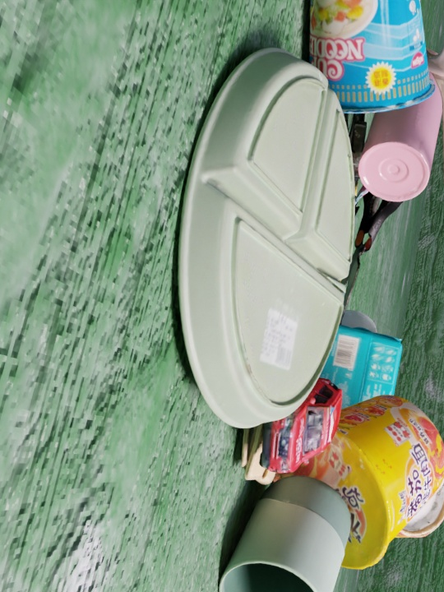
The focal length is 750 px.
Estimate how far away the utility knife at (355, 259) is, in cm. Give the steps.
Edges: (360, 187), (344, 301)
Physical span across the view: about 13.7 cm
Span in pixels = sqrt((360 - 344)^2 + (301 - 187)^2) = 115 px
Distance from the camera = focal length * physical span / span in pixels = 750 * 13.7 / 115 = 89.3 cm
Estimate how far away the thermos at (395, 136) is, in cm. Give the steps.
Edges: (436, 84), (412, 198)
Physical span across the view: about 11.6 cm
Span in pixels = sqrt((436 - 412)^2 + (198 - 84)^2) = 116 px
Distance from the camera = focal length * physical span / span in pixels = 750 * 11.6 / 116 = 75.0 cm
